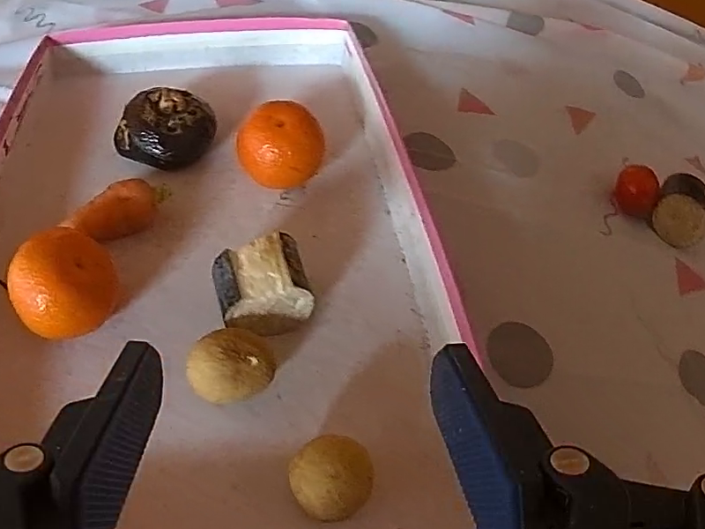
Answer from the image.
- Suppose the small red fruit at <639, 185> and the dark wrinkled fruit at <168, 125> trade spots. Would the small red fruit at <639, 185> then be the one farther left in the image?
(a) yes
(b) no
- a
- Does the dark wrinkled fruit at <168, 125> fall inside the left half of the frame?
(a) no
(b) yes
- b
- Which direction, right or left, should a viewer glance to move from the small red fruit at <639, 185> over to the orange at <281, 137> in this picture?
(a) left
(b) right
- a
